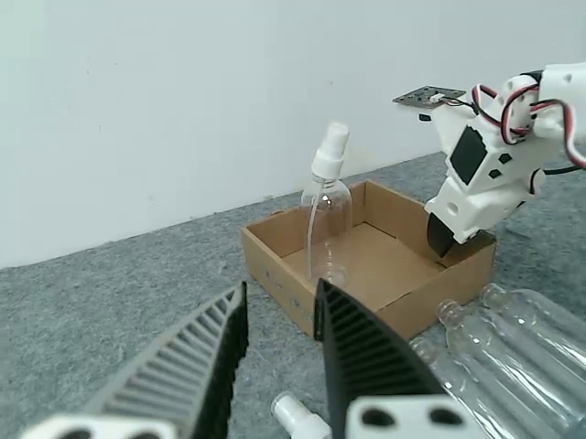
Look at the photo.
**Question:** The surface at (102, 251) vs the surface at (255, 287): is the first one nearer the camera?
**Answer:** no

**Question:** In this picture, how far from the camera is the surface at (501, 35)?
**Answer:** about 59 centimeters

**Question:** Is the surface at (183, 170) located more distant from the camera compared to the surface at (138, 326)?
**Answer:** yes

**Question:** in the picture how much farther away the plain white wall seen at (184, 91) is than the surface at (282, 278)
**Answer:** about 11 centimeters

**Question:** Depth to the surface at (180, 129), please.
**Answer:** about 45 centimeters

